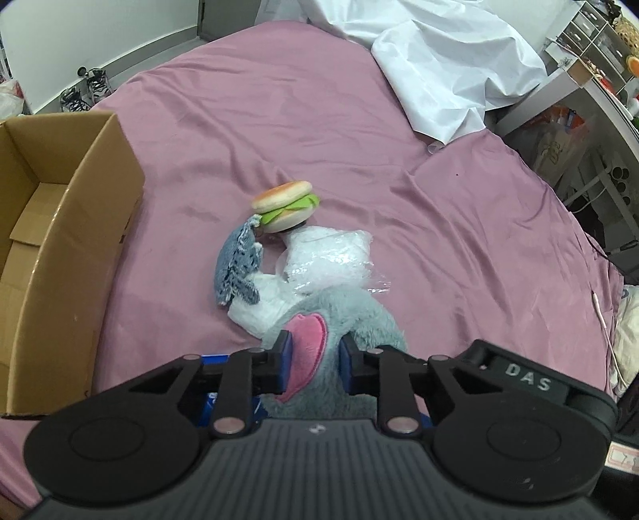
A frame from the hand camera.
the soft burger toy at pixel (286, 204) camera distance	20 cm
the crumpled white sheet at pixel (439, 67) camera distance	45 cm
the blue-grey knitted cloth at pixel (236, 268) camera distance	18 cm
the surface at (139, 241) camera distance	21 cm
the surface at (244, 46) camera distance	35 cm
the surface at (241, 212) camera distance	24 cm
